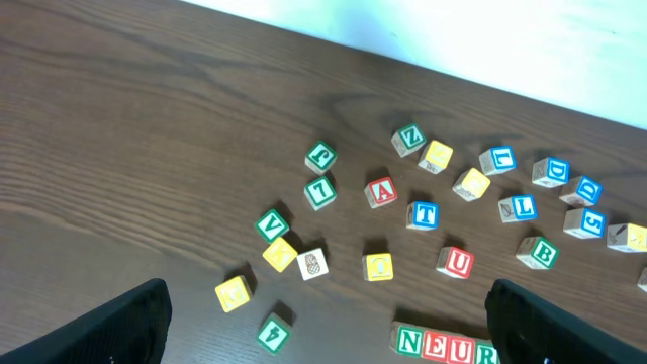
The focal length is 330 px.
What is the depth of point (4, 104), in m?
0.430
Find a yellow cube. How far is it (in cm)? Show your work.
Position in the image: (279, 254)
Opposite edges: (270, 264), (289, 244)
Span in the image = √((289 - 270)² + (264 - 244)²) = 28 px
Actual span ≈ 3.1 cm
Distance from the camera = focal length · actual span / span in the image = 330 · 3.1 / 28 = 36.5 cm
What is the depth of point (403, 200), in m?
0.440
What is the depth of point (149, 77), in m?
0.455
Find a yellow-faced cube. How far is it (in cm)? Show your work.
Position in the image: (376, 262)
Opposite edges: (364, 268), (392, 265)
Span in the image = √((392 - 364)² + (268 - 265)²) = 28 px
Actual span ≈ 3.4 cm
Distance from the camera = focal length · actual span / span in the image = 330 · 3.4 / 28 = 40.1 cm
